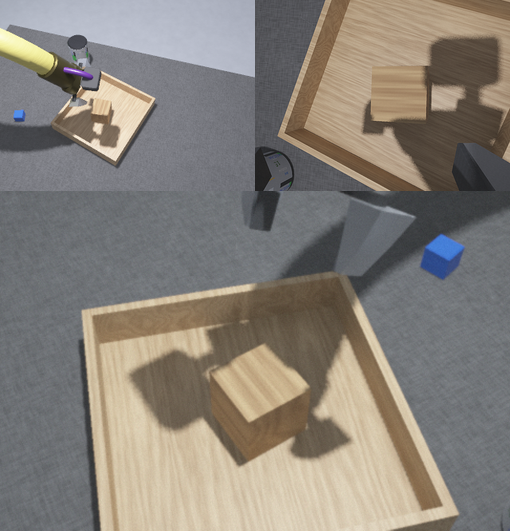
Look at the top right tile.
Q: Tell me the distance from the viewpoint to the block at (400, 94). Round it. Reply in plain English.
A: Along the camera's viewing axis, the block at (400, 94) is 8 inches out.
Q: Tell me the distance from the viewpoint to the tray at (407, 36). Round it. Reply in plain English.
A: Along the camera's viewing axis, the tray at (407, 36) is 10 inches out.
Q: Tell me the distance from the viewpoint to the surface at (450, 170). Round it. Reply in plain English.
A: Along the camera's viewing axis, the surface at (450, 170) is 9 inches out.
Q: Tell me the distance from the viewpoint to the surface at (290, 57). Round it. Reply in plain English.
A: Along the camera's viewing axis, the surface at (290, 57) is 12 inches out.
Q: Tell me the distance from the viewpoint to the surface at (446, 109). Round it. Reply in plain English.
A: Along the camera's viewing axis, the surface at (446, 109) is 9 inches out.
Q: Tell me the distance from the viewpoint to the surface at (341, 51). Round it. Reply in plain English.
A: Along the camera's viewing axis, the surface at (341, 51) is 11 inches out.
